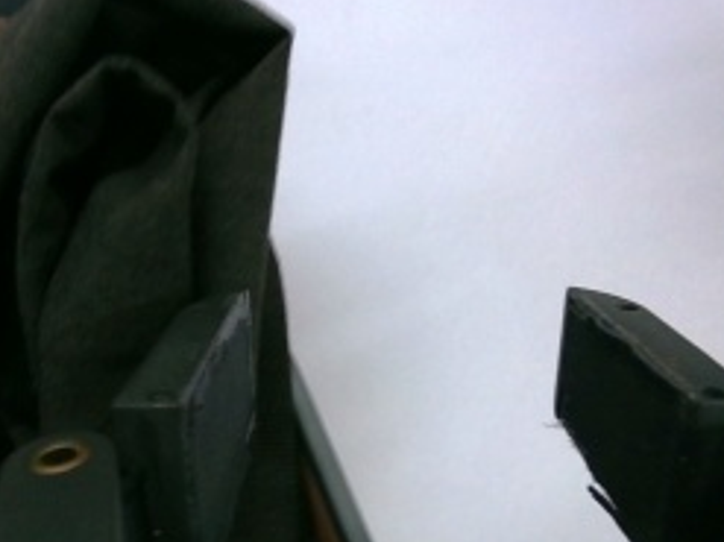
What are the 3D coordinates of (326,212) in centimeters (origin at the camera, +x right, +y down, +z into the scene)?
(-1.5, -2.5, 27.5)

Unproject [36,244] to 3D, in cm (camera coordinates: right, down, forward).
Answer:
(-5.4, -0.4, 10.4)

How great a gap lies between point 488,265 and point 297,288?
0.277 ft

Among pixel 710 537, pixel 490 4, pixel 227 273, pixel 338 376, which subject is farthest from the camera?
pixel 490 4

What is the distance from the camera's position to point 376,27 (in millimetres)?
325

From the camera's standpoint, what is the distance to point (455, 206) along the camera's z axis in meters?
0.288

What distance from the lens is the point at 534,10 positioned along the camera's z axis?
0.352 meters

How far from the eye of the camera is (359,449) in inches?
9.23

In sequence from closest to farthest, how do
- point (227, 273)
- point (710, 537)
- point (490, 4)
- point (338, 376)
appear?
point (710, 537) < point (227, 273) < point (338, 376) < point (490, 4)

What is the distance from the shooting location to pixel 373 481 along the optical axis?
0.757 ft

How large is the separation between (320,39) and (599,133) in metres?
0.147

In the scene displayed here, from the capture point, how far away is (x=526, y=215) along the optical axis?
0.294 meters

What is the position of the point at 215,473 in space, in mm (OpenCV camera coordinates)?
(-18, 24, 75)

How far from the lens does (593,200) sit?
304 mm

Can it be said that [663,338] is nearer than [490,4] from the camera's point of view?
Yes

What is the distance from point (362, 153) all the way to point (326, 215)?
0.037 meters

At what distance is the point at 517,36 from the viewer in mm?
341

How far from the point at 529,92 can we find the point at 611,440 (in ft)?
0.892

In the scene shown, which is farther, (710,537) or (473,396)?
(473,396)

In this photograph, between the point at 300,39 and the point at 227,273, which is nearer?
the point at 227,273

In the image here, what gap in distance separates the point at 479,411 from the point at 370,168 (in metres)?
0.117

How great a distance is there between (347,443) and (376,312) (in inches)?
2.16

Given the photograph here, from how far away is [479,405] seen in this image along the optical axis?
0.823 ft
